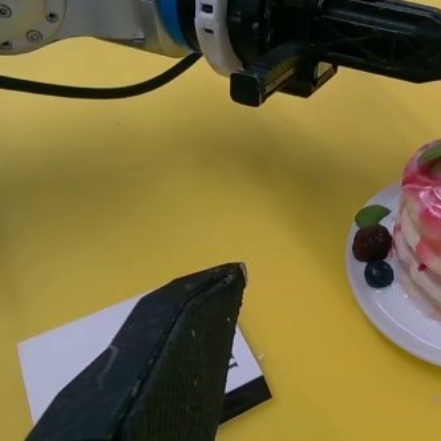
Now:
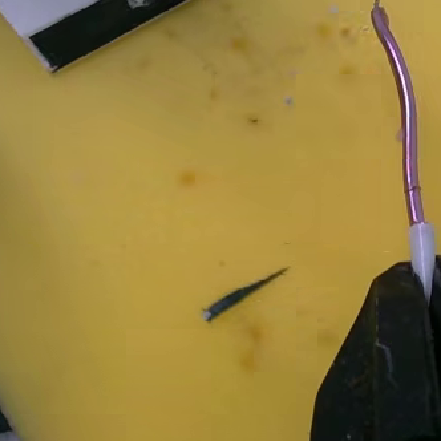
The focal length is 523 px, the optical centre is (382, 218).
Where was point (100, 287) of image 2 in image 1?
out of view
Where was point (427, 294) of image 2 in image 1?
on the gripper
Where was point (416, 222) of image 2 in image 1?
out of view
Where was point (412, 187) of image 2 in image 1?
out of view
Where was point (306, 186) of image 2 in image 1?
out of view
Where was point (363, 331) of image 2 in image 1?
on the gripper
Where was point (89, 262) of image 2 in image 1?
out of view
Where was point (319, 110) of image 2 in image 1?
out of view
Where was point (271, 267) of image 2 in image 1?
out of view
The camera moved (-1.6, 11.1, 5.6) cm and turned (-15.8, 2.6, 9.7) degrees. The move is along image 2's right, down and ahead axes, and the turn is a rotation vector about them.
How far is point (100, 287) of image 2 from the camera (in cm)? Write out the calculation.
Same point in image 1: out of view, so can't triangulate
Depth by eye ≈ 12.0 cm
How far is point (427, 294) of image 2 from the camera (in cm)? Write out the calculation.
Same point in image 1: it moves with the camera, so can't triangulate
Depth by eye ≈ 8.7 cm
